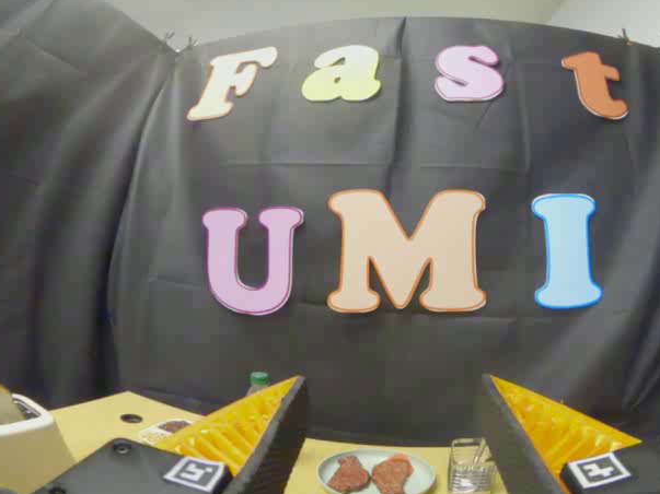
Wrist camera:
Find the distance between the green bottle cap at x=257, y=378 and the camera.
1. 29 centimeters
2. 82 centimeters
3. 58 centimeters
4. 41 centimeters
3
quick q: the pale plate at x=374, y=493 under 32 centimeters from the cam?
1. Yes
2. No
2
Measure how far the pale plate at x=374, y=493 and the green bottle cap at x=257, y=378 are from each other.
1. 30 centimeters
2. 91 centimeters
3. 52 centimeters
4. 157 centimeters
1
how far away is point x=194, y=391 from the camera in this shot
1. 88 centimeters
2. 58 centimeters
1
